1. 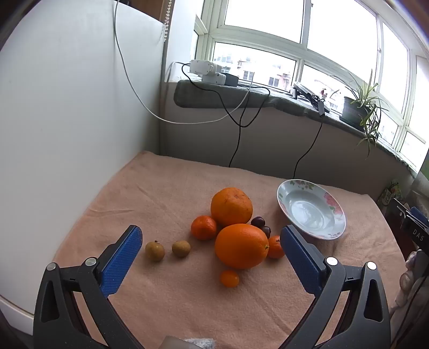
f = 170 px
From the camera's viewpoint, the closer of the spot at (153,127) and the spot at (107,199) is the spot at (107,199).
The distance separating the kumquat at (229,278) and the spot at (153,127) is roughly 19 inches.
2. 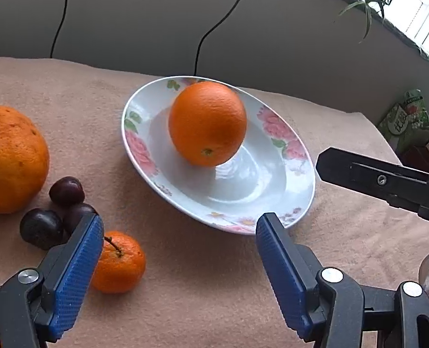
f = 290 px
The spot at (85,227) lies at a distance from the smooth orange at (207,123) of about 5 inches.
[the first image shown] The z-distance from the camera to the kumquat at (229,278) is 7 inches.
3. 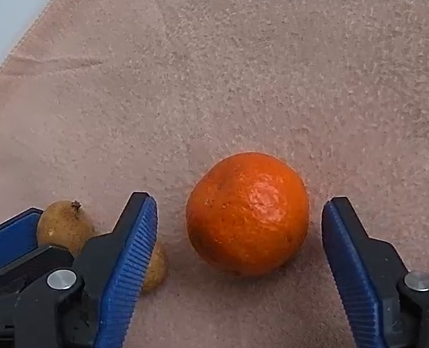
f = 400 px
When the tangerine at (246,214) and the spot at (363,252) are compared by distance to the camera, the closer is the spot at (363,252).
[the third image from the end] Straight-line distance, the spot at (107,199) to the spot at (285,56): 53 inches.
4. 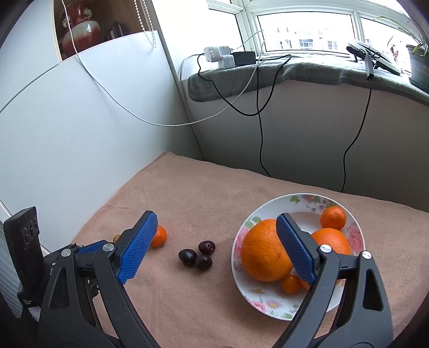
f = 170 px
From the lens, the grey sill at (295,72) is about 11 inches away.
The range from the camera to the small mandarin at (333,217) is 6 inches.
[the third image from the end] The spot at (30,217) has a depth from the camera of 6 inches.
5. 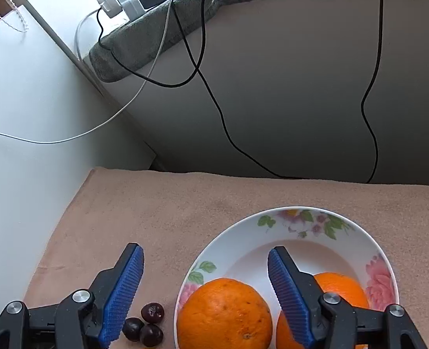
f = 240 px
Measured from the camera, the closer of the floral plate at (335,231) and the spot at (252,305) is the spot at (252,305).
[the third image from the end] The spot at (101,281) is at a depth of 3 inches.
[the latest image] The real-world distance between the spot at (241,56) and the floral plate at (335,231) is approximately 10 inches.
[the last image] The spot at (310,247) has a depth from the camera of 7 inches.
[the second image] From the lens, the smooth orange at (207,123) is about 8 inches away.
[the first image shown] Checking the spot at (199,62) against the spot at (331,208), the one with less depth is the spot at (331,208).
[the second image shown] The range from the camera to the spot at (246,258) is 9 inches.
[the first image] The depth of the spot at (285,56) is 35 inches.
